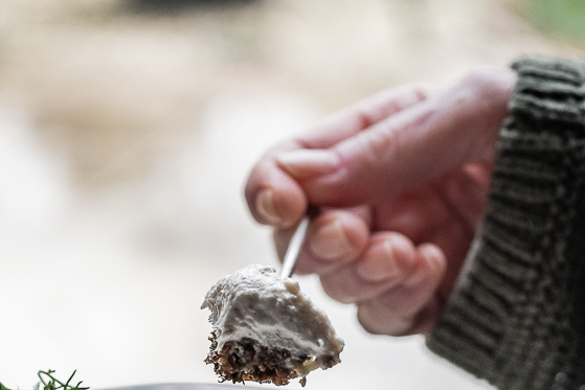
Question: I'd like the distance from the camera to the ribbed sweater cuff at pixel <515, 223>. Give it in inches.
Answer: Estimated at 22.1in.

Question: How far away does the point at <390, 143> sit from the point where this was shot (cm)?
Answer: It's roughly 58.1cm from the lens.

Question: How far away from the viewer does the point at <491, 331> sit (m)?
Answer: Estimated at 0.584m.

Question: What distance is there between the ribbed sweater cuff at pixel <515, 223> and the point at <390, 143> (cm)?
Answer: Just about 5.6cm.

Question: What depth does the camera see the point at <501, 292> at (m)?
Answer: 0.574m or so.

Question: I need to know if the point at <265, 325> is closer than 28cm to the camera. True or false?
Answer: false

